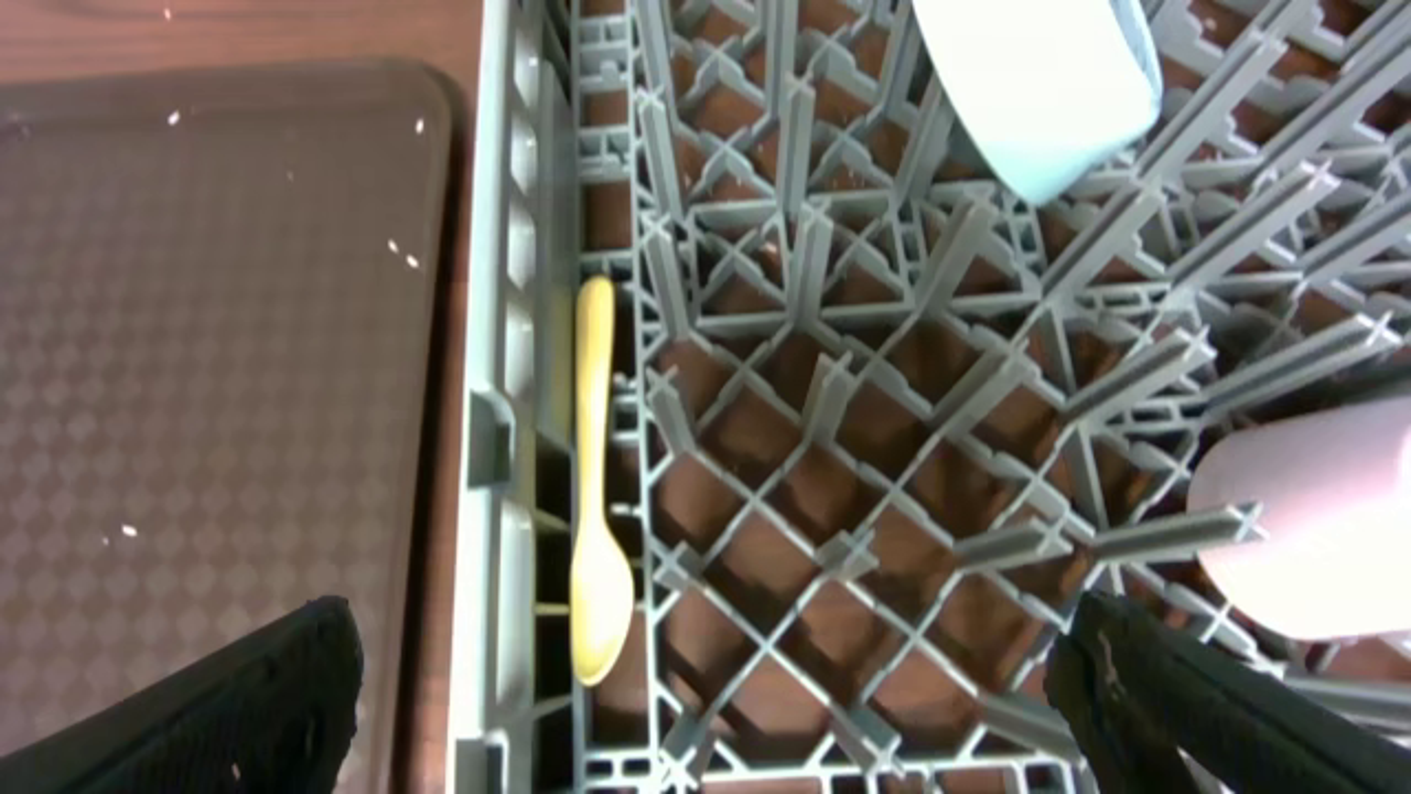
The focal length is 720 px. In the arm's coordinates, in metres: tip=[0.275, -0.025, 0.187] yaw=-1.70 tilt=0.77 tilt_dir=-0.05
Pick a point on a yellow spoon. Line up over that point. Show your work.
Yellow spoon: pixel (600, 576)
Where the gripper would land: (737, 650)
Gap right in the picture: about -0.048 m
Gap up in the picture: about 0.024 m
Picture right, in the arm's axes = (cos(yaw), sin(yaw)) = (cos(-1.70), sin(-1.70)) = (-0.129, -0.992)
Picture up, in the arm's axes = (-sin(yaw), cos(yaw)) = (0.992, -0.129)
Move = gap right * picture right + gap up * picture up = -0.048 * (-0.129, -0.992) + 0.024 * (0.992, -0.129) = (0.030, 0.045) m
Goal = tip + move = (0.275, -0.025) + (0.030, 0.045) = (0.305, 0.020) m
Length of the move = sqrt(0.030^2 + 0.045^2) = 0.054 m
Lined up before moving (within 0.02 m)? 0.054 >= 0.02, so no
